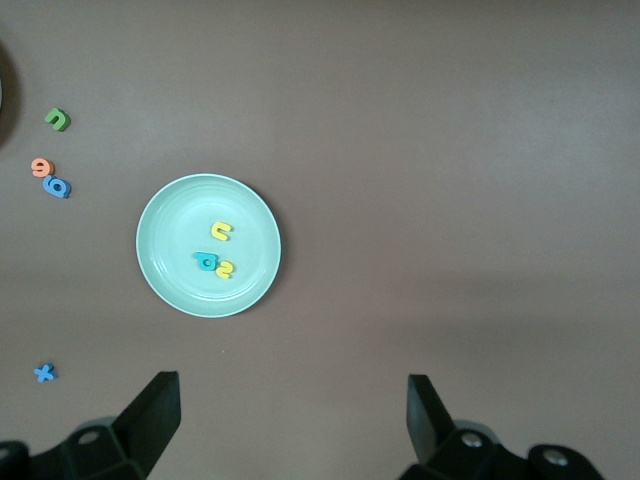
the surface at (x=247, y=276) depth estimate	0.550 metres
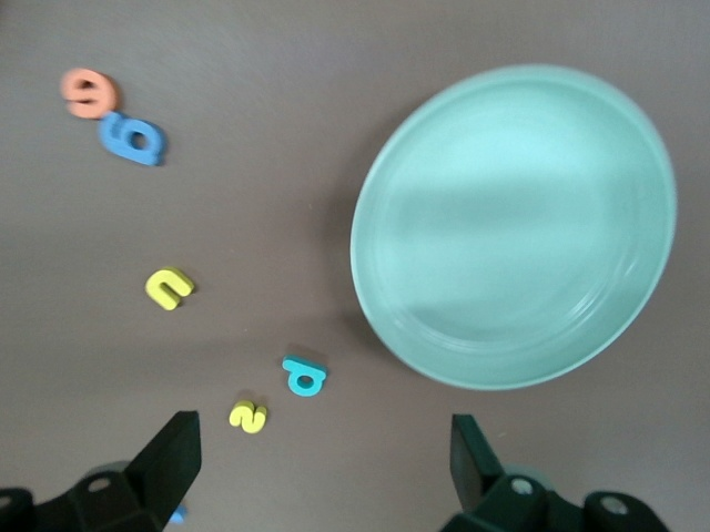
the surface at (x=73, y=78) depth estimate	0.236 metres
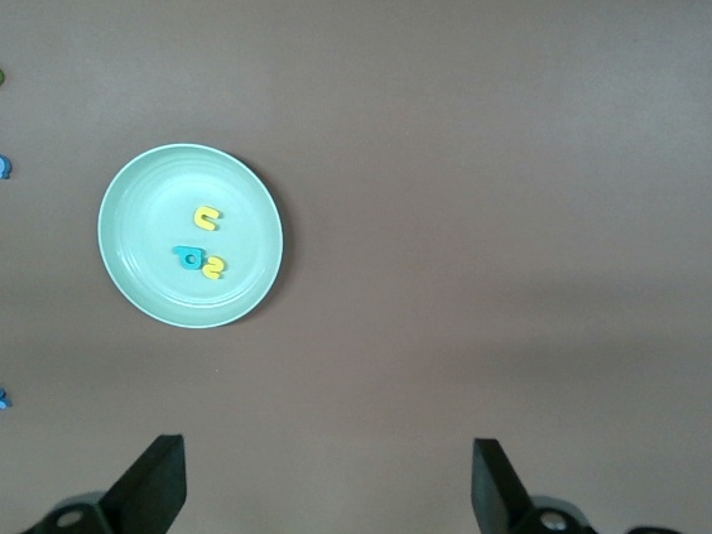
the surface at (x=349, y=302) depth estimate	0.556 metres
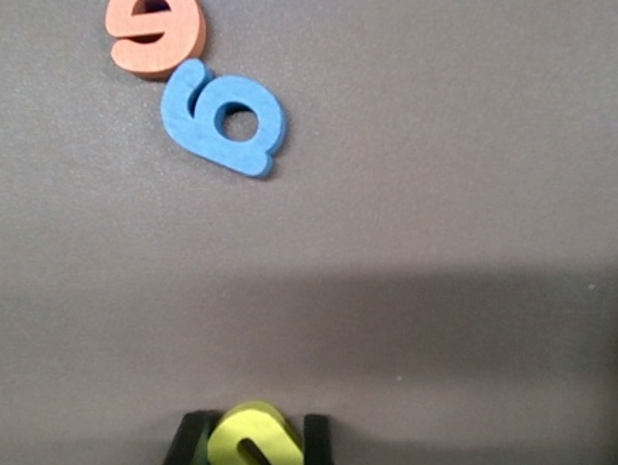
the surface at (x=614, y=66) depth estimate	0.150 metres
